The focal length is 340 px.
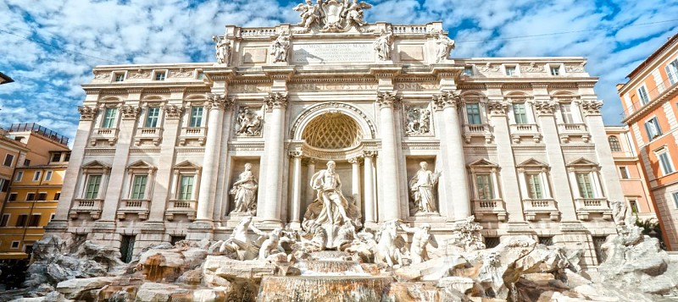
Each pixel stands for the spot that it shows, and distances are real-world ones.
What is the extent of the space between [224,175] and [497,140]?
16.0 metres

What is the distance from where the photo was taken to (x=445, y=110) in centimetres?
2003

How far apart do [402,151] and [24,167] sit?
109 feet

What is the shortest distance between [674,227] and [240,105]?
93.2ft

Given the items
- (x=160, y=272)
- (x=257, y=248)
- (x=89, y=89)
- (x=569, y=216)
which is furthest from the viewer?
(x=89, y=89)

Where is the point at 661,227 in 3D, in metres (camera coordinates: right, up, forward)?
(21.66, -5.12, 22.83)

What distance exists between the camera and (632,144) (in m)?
28.7

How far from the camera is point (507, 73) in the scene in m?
22.0

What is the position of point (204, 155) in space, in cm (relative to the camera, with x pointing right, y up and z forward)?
(-787, -25, 1992)

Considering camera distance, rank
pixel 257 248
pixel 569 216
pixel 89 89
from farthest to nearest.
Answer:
pixel 89 89, pixel 569 216, pixel 257 248

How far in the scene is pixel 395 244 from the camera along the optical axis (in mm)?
15086

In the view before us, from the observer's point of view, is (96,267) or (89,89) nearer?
(96,267)

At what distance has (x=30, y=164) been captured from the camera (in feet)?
102

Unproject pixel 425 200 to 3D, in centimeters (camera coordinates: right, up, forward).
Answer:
(467, -271, 1844)

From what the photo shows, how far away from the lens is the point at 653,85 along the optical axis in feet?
76.5

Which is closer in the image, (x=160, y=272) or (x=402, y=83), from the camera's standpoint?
(x=160, y=272)

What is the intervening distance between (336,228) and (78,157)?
16.4 meters

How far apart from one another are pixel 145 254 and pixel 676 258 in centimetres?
2316

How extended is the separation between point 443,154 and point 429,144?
1014 millimetres

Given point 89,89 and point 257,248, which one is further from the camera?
point 89,89

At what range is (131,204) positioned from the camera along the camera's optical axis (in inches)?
764

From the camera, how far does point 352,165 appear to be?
68.0 ft

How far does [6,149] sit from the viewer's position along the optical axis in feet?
94.7
